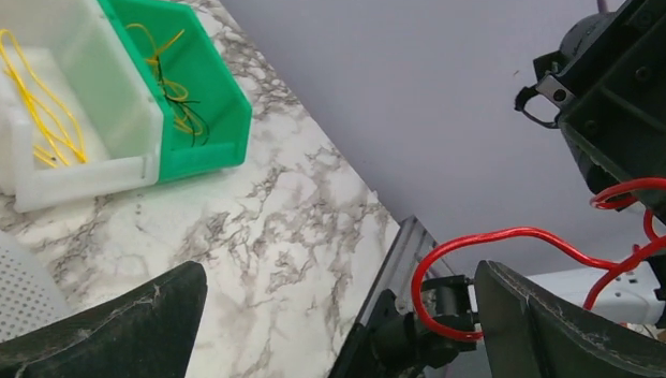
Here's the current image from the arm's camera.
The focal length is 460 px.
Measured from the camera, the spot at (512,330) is 10.9cm away.
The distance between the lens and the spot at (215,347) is 43.1cm.
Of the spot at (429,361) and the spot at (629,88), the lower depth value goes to the spot at (629,88).
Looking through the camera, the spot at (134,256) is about 42.2cm away.
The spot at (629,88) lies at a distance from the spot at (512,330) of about 14.6cm.
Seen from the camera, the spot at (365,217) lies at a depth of 73.9cm.
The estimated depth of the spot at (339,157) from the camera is 77.5cm.
